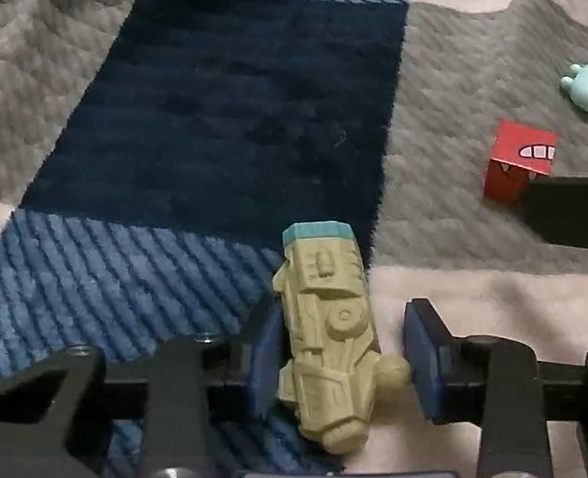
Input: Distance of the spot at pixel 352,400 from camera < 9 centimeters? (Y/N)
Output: N
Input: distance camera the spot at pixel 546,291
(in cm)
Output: 16.4
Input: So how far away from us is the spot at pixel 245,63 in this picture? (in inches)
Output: 9.4
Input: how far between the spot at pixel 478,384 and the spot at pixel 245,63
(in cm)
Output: 18.1
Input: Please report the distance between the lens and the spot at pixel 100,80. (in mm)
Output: 238
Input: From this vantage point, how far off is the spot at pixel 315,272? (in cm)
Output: 14.9
